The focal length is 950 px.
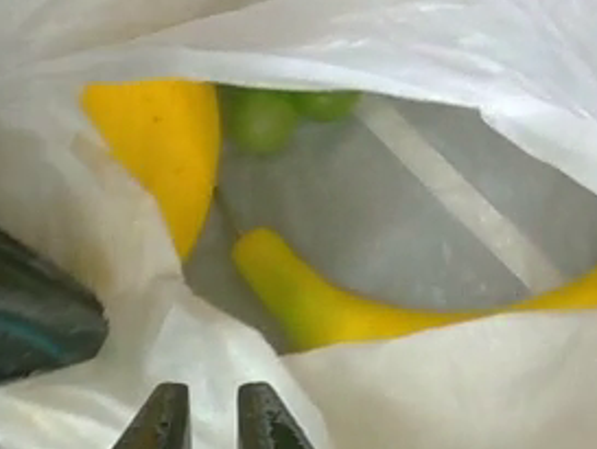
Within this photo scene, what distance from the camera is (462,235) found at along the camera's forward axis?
260mm

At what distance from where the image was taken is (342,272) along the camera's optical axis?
259 mm

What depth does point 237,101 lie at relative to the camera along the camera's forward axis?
0.828 feet

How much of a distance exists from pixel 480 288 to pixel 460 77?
13.8cm

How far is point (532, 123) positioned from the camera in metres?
0.127

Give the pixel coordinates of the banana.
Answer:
[361,320]

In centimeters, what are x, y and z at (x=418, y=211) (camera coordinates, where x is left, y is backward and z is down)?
(-3.2, -26.1, -0.3)

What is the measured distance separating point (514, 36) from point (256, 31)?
0.036 metres

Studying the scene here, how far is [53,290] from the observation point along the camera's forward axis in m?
0.180

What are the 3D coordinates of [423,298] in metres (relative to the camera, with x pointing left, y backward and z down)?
(-0.033, -0.258, 0.021)

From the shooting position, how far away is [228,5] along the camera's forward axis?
172mm

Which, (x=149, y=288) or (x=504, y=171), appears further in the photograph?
(x=504, y=171)

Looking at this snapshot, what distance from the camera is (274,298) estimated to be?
24.5 cm

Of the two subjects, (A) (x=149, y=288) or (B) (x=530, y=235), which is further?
(B) (x=530, y=235)

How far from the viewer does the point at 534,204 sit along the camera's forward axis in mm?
261

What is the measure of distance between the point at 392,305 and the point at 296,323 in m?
0.025

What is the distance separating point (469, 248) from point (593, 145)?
0.435 ft
